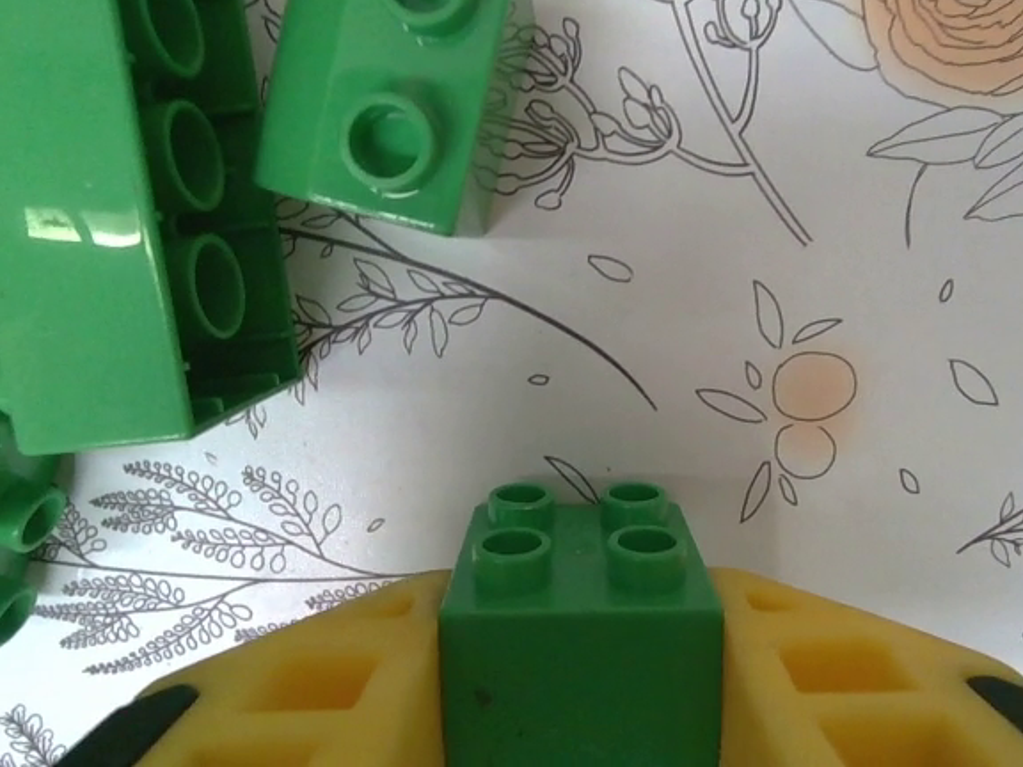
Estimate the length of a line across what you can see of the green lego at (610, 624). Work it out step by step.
Physical size ≈ 3.1 cm
Edge pixels: (439, 624), (721, 624)
Apparent size = 721 − 439 = 282 px
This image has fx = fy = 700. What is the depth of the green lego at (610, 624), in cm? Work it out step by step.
Depth = focal length × physical size ÷ apparent size = 700 × 3.1 ÷ 282 = 7.7 cm
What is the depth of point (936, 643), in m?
0.069
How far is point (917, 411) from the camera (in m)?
0.105
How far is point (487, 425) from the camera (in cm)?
10.5
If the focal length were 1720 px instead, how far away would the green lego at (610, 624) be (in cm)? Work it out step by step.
Depth = focal length × physical size ÷ apparent size = 1720 × 3.1 ÷ 282 = 18.9 cm
